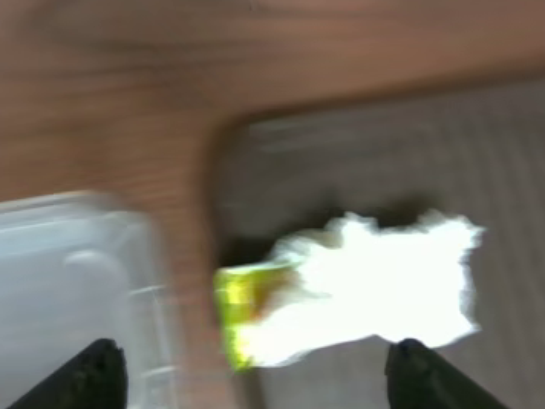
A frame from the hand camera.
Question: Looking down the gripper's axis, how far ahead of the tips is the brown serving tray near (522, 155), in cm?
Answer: roughly 24.2 cm

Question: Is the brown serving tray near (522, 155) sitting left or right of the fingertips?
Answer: right

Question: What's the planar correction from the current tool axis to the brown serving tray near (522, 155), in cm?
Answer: 18.3 cm right, 5.5 cm down

